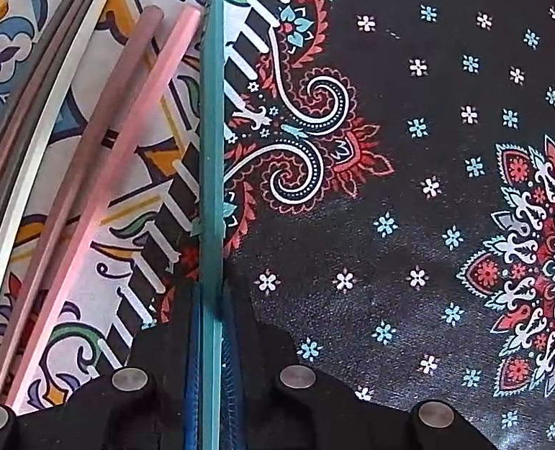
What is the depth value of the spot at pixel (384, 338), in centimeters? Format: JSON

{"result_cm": 12.8}

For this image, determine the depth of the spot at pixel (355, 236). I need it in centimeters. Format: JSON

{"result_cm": 13.0}

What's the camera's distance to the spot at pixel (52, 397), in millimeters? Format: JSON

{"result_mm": 126}

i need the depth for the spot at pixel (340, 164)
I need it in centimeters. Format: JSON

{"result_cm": 13.1}

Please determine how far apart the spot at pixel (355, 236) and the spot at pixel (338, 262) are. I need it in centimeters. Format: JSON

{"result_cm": 0.9}

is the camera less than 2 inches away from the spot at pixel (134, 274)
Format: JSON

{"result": false}

